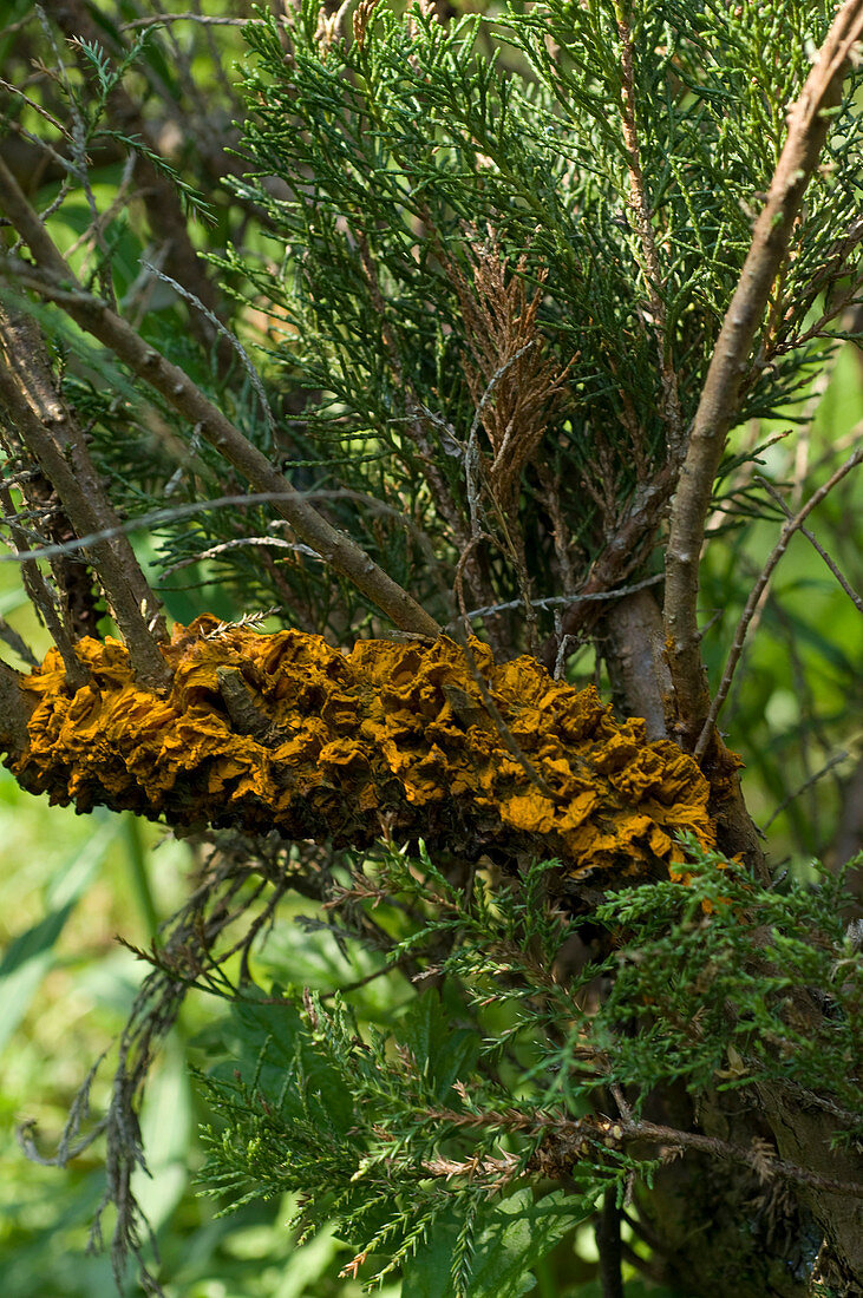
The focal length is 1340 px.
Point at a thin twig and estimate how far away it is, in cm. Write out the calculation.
Location: (556, 597)
Endpoints: (0, 561), (659, 576)
Size in the image = sqrt((659 - 0)^2 + (576 - 561)^2) = 659 px
Actual size ≈ 19.0 cm
Depth = focal length * actual size / size in the image = 1340 * 19.0 / 659 = 38.6 cm
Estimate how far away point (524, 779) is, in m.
0.354
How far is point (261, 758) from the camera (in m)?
0.363
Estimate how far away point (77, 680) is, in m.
0.381
